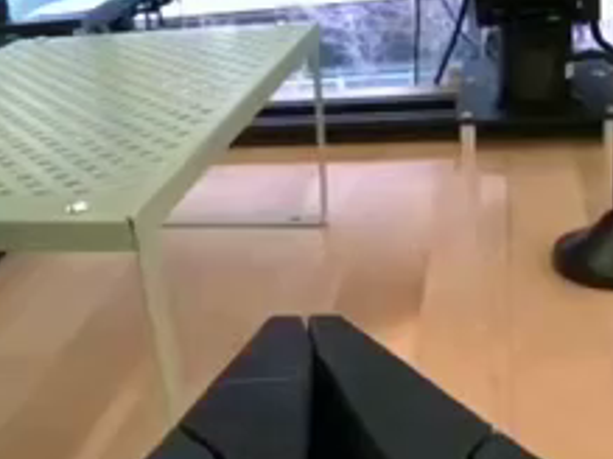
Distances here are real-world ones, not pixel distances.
The segment joining the point at 172,393 and the point at 270,228 has a length of 30.5 cm.
The scene depth at the point at 354,9 is 346.2 cm.
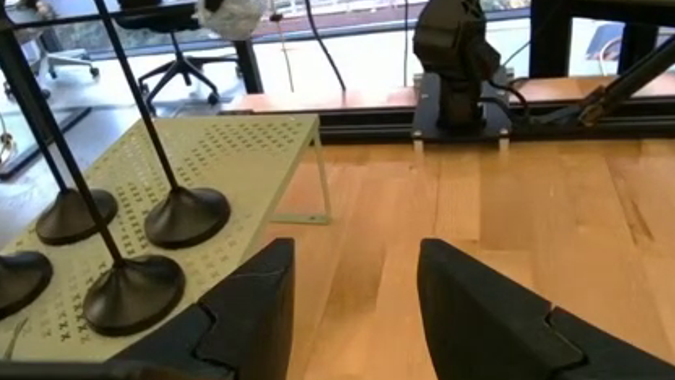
The segment joining the point at 297,146 and the point at 438,189 has a length of 21.7 cm.
The scene depth at the point at 429,226 is 58.4 cm.
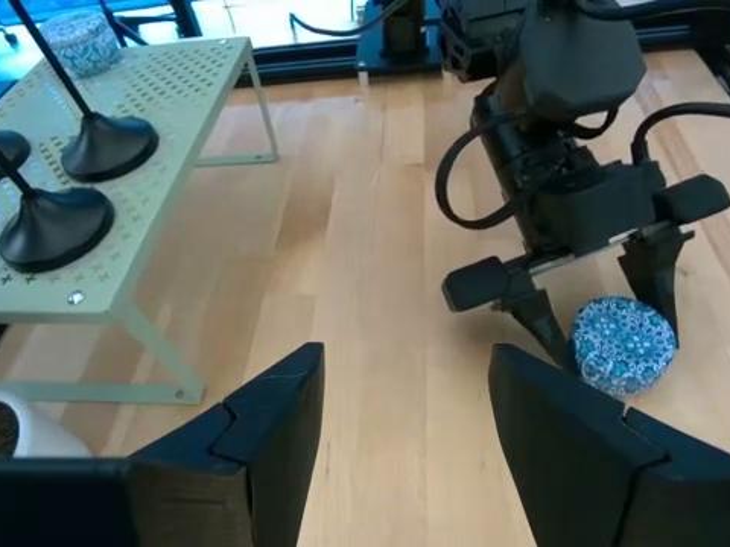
The segment joining the point at 387,426 and the point at 244,120 has a length of 44.5 cm.
The scene depth at the point at 647,491 is 5.6 cm.
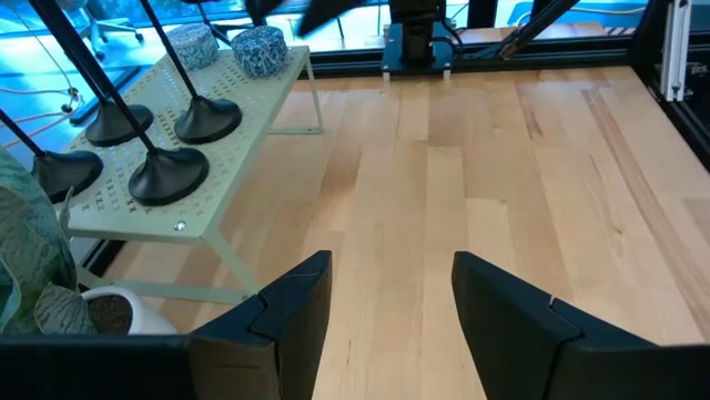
The segment joining the point at 118,168 and the point at 335,309 has a length of 25.2 cm.
The scene depth at the point at 267,317 is 6.5 cm.
